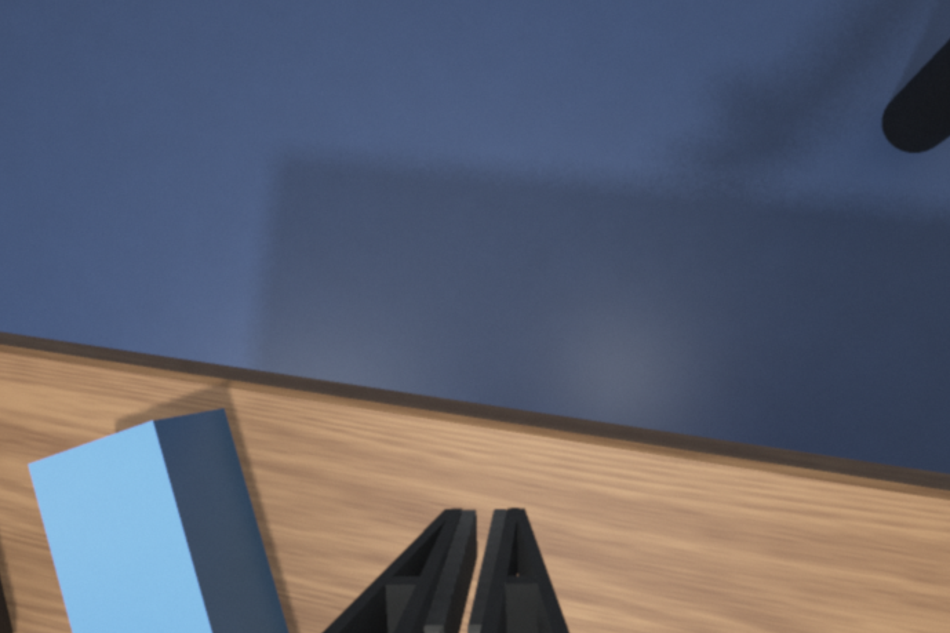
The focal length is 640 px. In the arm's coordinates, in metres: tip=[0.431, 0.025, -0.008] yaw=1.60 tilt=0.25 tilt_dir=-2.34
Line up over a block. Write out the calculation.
Block: pixel (160, 541)
Where the gripper would land: (555, 456)
Gap right in the image: about -0.098 m
Gap up in the image: about -0.018 m
Image right, in the arm's axes = (cos(yaw), sin(yaw)) = (cos(1.60), sin(1.60)) = (-0.029, 1.000)
Image up, in the arm's axes = (-sin(yaw), cos(yaw)) = (-1.000, -0.029)
Move = gap right * image right + gap up * image up = -0.098 * (-0.029, 1.000) + (-0.018) * (-1.000, -0.029) = (0.021, -0.097) m
New position = tip + move = (0.431, 0.025) + (0.021, -0.097) = (0.452, -0.072) m
Length of the move = sqrt(0.021^2 + (-0.097)^2) = 0.099 m
Lined up already (within 0.02 m)? 0.099 >= 0.02, so no
